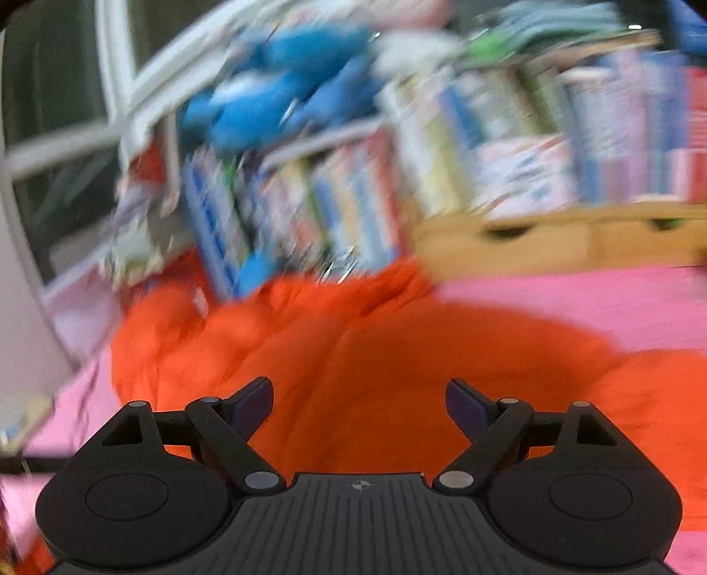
Operator: Is the distance from the camera to the spot at (x=289, y=54) greater than the distance to the spot at (x=129, y=381)?
a. No b. Yes
Robot: b
Operator: How far off is the spot at (x=583, y=375) from the spot at (x=400, y=66)?
a. 451mm b. 689mm
Robot: a
Operator: The spot at (x=168, y=369) or the spot at (x=351, y=116): which one is nearer the camera?
a. the spot at (x=351, y=116) b. the spot at (x=168, y=369)
Robot: b
Operator: Find which of the spot at (x=583, y=375) and the spot at (x=375, y=180) lies farther from the camera.
a. the spot at (x=375, y=180) b. the spot at (x=583, y=375)
Robot: a
Operator: Please report the distance between the lens and the spot at (x=400, y=66).
a. 388mm b. 555mm
Robot: a
